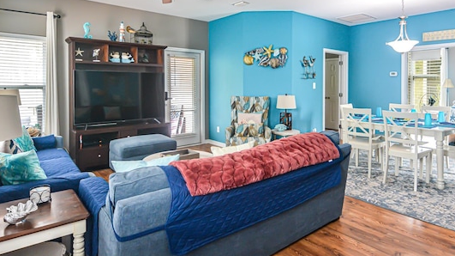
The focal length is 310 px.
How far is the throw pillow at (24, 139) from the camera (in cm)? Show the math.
Opposite edges: (23, 126), (34, 151)
True size: about 30.0 cm
Size in pixels = sqrt((34 - 23)^2 + (151 - 126)^2) = 27 px
Distance = focal length * true size / size in pixels = 310 * 30.0 / 27 = 344.4 cm
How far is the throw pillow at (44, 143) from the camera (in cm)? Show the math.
Opposite edges: (34, 144), (56, 140)
True size: about 30.5 cm
Size in pixels = sqrt((56 - 34)^2 + (144 - 140)^2) = 22 px
Distance = focal length * true size / size in pixels = 310 * 30.5 / 22 = 429.8 cm
